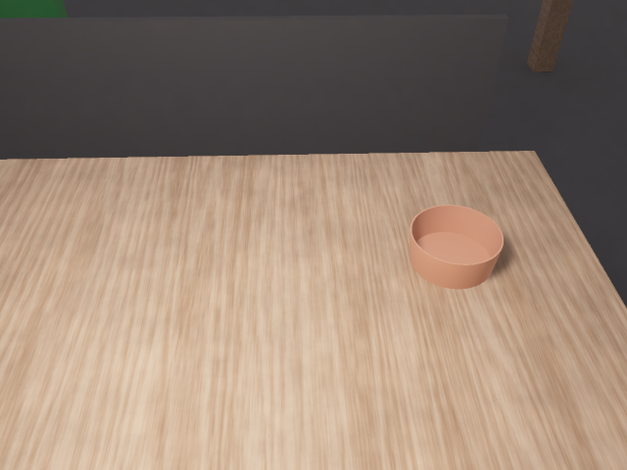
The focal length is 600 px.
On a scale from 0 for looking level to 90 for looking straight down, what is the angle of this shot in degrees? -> 41
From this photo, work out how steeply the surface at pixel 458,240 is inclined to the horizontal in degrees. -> 0
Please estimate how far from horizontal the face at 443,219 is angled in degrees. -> 84
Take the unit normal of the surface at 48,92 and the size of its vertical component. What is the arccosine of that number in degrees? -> 90
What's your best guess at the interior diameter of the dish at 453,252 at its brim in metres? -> 0.108
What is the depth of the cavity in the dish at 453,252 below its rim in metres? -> 0.041
